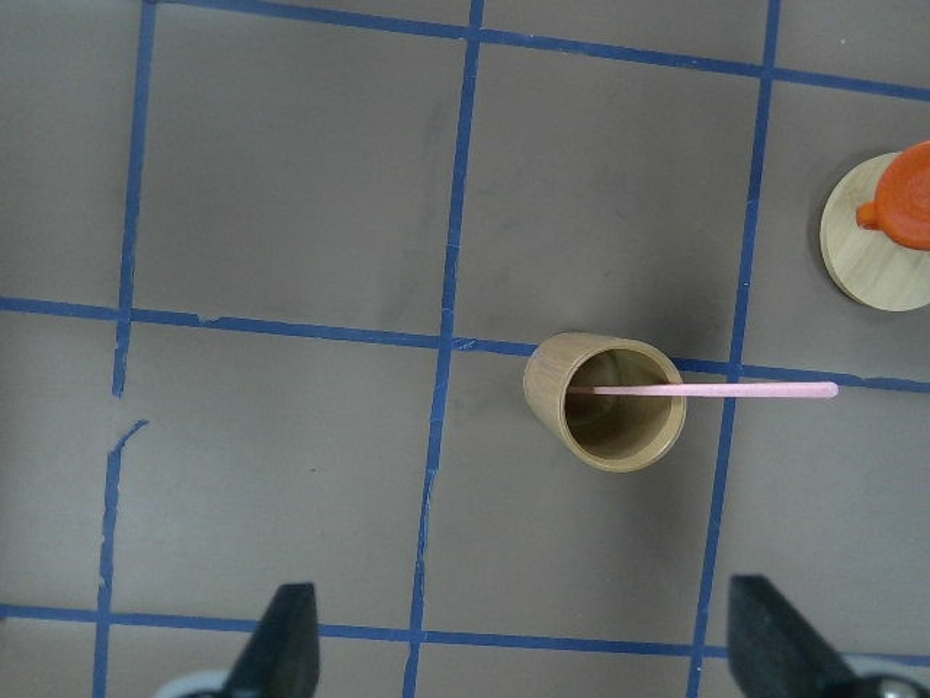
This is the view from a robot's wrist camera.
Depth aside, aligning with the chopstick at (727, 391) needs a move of 13.5 cm right and 1.3 cm up.
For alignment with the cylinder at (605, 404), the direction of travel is right.
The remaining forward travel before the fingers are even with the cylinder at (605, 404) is 37.2 cm.
